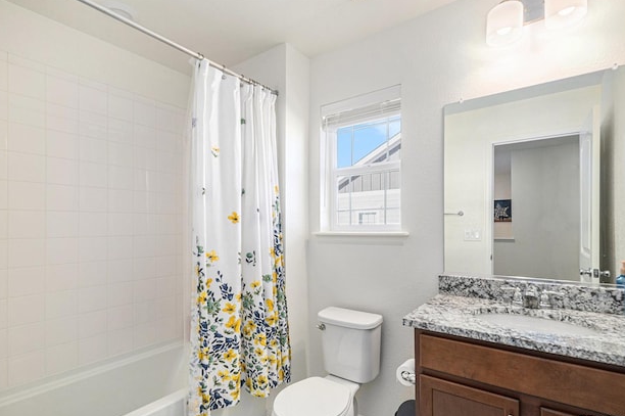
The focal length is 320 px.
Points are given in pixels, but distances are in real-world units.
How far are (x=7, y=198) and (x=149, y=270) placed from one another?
92 centimetres

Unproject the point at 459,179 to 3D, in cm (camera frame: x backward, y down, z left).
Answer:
(-168, -15, -79)

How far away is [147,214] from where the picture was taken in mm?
2376

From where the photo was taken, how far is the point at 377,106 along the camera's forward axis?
205cm

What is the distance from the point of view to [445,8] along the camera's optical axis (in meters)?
1.74

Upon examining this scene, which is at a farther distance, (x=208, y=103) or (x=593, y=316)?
(x=208, y=103)

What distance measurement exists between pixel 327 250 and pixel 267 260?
461 millimetres

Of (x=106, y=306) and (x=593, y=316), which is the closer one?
(x=593, y=316)

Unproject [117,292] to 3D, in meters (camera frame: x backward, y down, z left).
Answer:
(-2.18, 0.58, 1.33)

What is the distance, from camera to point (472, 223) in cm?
165

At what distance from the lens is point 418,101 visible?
184 cm

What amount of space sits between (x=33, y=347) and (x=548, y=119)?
9.72 feet

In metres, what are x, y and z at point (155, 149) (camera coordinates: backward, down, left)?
(-2.46, -0.45, 1.20)

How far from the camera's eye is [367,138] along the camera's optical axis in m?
2.19

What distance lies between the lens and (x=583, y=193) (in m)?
1.38

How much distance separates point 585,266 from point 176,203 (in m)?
2.62

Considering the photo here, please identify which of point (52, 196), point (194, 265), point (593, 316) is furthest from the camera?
point (52, 196)

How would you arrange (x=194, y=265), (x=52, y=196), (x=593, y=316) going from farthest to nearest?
(x=52, y=196) > (x=194, y=265) > (x=593, y=316)

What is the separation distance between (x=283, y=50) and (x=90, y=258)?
73.3 inches

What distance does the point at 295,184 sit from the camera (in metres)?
2.19

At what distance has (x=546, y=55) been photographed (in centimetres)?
147

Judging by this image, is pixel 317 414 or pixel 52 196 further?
pixel 52 196

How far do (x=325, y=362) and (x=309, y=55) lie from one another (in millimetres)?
2075
